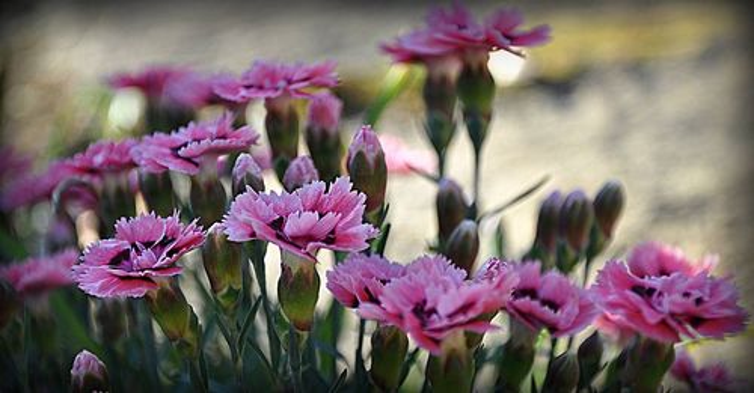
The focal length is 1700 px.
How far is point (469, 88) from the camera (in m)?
0.45
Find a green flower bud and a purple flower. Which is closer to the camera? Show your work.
Green flower bud: at (368, 167), depth: about 40.9 cm
Purple flower: at (302, 219), depth: about 35.9 cm
Depths: 35.9 < 40.9
Closer to the camera: purple flower
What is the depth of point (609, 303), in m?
0.38
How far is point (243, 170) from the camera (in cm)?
40.3
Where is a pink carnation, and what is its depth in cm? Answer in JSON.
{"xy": [438, 301], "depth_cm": 34.7}
